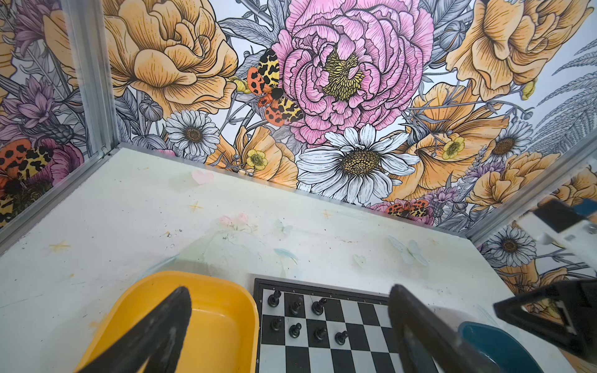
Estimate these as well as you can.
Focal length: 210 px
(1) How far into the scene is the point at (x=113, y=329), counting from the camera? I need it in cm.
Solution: About 22.2 cm from the camera.
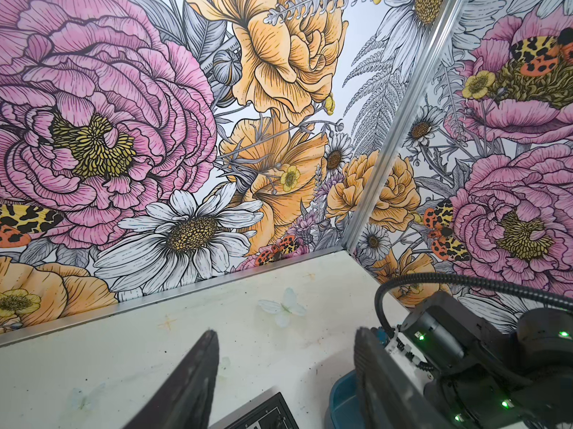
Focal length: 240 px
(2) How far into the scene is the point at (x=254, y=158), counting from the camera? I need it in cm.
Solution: About 51.6 cm from the camera.
